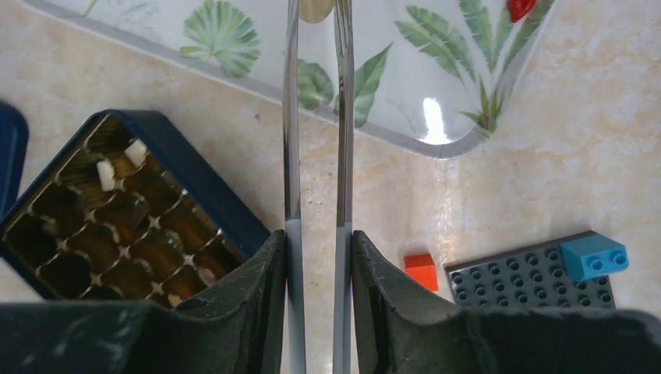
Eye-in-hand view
The Euclidean distance from the spot at pixel 495,220 to the orange brick at pixel 422,270 measures 8 cm.
The Euclidean distance from the spot at pixel 51,135 to the tray at pixel 390,71 measures 34 cm.
The Euclidean distance from the blue brick at pixel 594,255 to the spot at pixel 553,158 measures 8 cm.
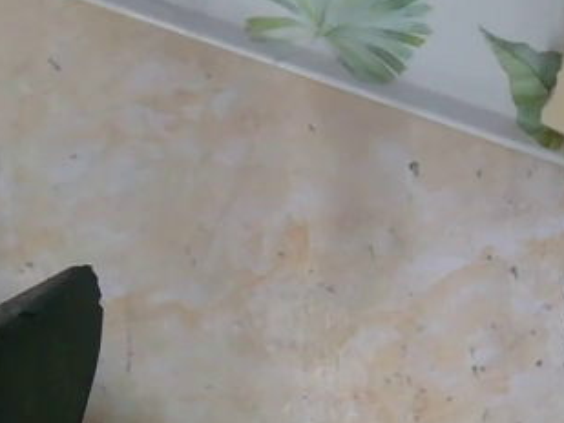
The Euclidean distance from the spot at pixel 121,77 to the spot at pixel 39,72 measures 4 cm.
The Euclidean distance from the spot at pixel 528,84 to the spot at pixel 515,232 measures 6 cm.
The Euclidean distance from the spot at pixel 263,15 to the spot at pixel 548,250 measures 15 cm.
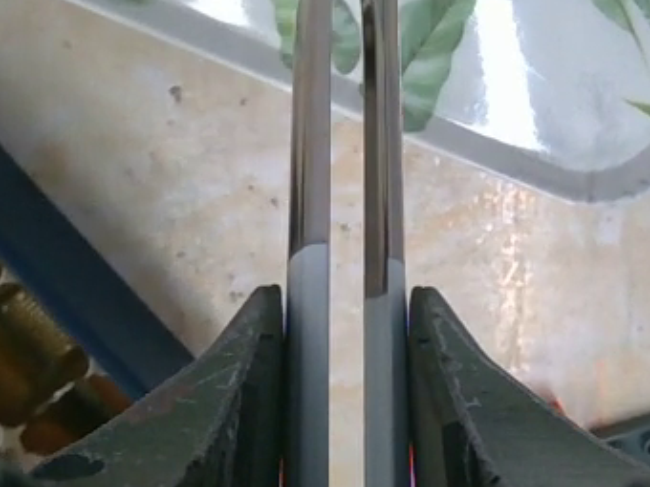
The Euclidean distance from the spot at pixel 113,56 to the box at pixel 6,222 measures 8 cm.
The Euclidean distance from the spot at pixel 163,75 to the spot at pixel 431,235 measures 12 cm.
The Euclidean distance from the spot at pixel 163,16 to the spot at pixel 88,10 measures 3 cm.
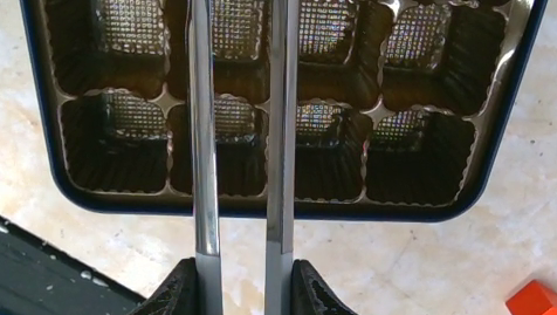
The Euclidean distance from the brown cell insert at pixel 331,35 to the spot at pixel 261,203 measures 8 cm.
The Euclidean distance from the spot at pixel 59,33 to the spot at pixel 430,91 measures 15 cm.
The Euclidean distance from the spot at pixel 49,52 to the spot at pixel 313,98 measures 10 cm.
